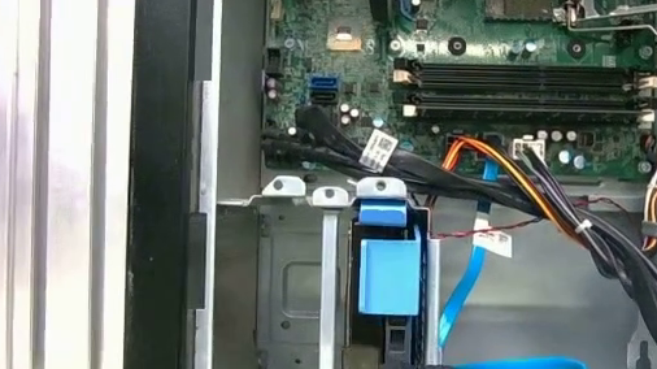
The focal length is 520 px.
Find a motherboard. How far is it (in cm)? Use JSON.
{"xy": [425, 22], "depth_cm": 32.0}
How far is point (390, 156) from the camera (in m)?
0.253
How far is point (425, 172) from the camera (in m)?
0.255
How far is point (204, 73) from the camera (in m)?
0.171
